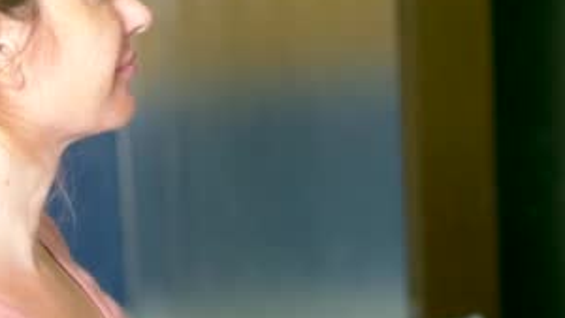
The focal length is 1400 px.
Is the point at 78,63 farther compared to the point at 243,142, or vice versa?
the point at 243,142

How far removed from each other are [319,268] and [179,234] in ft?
0.93

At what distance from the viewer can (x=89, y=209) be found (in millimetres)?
2670

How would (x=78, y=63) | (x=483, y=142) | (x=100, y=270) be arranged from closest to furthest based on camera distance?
(x=78, y=63) → (x=483, y=142) → (x=100, y=270)

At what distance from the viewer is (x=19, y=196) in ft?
3.88

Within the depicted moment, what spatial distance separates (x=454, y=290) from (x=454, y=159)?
157mm

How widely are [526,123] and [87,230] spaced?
1089 millimetres

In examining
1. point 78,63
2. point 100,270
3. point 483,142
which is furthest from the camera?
point 100,270

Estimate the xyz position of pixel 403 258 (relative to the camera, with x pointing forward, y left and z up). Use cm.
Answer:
(278, -24, -20)

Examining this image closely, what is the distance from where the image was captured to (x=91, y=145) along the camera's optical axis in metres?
2.65

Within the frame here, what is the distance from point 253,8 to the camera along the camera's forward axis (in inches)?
105

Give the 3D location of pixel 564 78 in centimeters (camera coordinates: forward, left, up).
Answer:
(179, -36, 10)

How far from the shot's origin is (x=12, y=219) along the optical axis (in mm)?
1178

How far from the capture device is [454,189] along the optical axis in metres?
1.67

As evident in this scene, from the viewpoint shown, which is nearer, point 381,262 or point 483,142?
point 483,142

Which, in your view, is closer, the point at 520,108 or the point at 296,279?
the point at 520,108

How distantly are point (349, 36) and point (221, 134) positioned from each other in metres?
0.31

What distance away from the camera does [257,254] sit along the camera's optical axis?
275 cm

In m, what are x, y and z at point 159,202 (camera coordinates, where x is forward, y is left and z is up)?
(2.70, 0.24, -0.08)

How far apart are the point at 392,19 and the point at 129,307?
0.76 meters

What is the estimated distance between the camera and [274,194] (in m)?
2.73

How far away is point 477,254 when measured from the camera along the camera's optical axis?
168 cm

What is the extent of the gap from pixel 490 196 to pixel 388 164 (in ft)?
3.49
